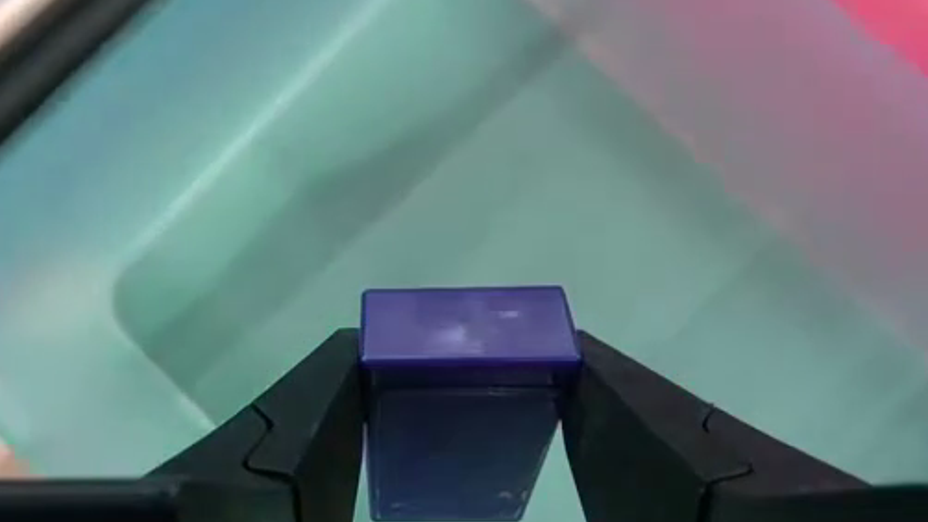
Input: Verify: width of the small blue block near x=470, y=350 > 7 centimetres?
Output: no
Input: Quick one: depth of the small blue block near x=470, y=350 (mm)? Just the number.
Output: 94
